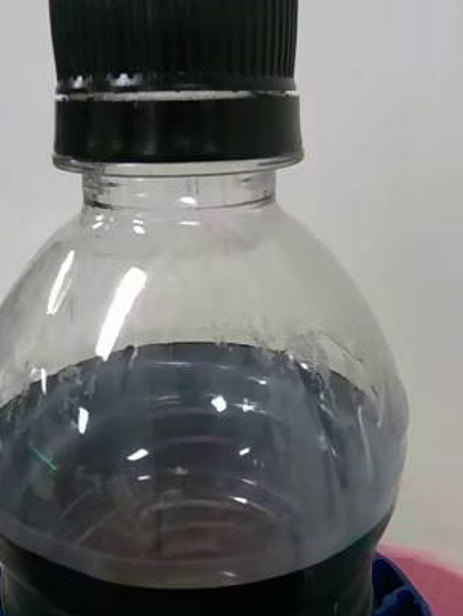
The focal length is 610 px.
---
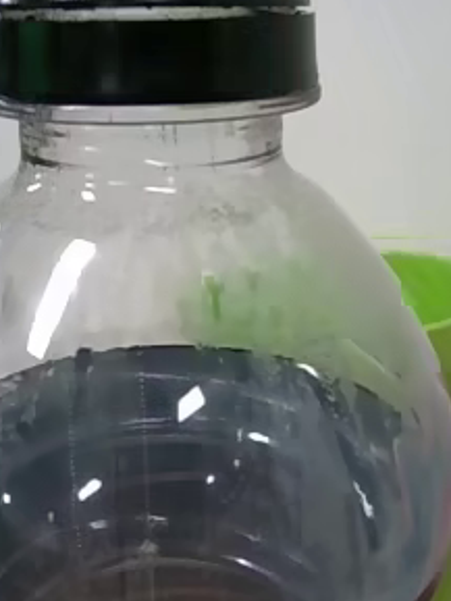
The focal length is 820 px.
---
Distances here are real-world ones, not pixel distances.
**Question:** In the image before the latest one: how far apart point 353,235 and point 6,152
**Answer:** 53.6 cm

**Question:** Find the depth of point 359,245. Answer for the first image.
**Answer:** 41.0 cm

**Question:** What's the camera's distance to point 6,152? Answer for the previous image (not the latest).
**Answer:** 77.3 cm

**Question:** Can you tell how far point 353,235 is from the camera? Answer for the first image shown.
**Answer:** 41.3 cm

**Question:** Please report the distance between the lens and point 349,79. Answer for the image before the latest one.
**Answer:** 39.0 cm

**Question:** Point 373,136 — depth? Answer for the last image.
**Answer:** 58.7 cm

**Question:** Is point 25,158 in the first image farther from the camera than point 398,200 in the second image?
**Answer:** yes

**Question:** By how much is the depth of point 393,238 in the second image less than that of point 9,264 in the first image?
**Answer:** 25.4 cm

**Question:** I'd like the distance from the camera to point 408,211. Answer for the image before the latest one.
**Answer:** 37.9 cm

